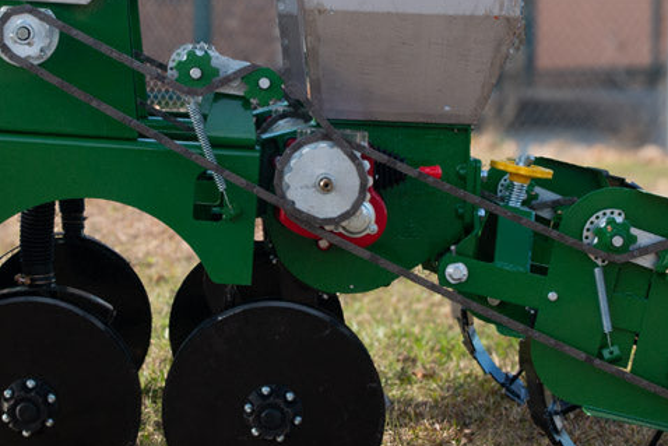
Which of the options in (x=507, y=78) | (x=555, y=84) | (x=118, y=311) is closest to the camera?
(x=118, y=311)

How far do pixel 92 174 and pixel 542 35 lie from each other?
16624 mm

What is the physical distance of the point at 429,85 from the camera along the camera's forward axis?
11.3 ft

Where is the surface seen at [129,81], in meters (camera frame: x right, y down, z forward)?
(-0.53, -0.37, 3.39)

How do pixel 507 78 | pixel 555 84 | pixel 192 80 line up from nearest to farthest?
pixel 192 80, pixel 507 78, pixel 555 84

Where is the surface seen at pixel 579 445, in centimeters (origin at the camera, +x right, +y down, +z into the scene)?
(76, 69, 424)

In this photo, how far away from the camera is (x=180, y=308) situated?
426 centimetres

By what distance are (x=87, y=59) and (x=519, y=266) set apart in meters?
1.28

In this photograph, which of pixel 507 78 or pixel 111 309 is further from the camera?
pixel 507 78

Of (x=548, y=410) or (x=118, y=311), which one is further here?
(x=118, y=311)

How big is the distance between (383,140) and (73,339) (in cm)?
97

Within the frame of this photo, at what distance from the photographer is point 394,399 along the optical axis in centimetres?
457

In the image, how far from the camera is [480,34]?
335cm

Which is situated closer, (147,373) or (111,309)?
(111,309)

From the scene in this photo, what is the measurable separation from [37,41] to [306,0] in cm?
68

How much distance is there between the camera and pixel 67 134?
3.39m

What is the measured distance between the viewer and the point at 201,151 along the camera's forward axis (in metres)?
3.36

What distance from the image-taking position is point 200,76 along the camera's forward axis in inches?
133

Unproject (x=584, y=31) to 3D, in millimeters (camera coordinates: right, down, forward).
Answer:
(3711, -2840, 19702)

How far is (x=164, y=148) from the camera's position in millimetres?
3377

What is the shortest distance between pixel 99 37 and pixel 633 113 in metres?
11.7

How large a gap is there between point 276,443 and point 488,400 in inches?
51.2

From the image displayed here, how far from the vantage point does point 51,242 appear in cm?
366
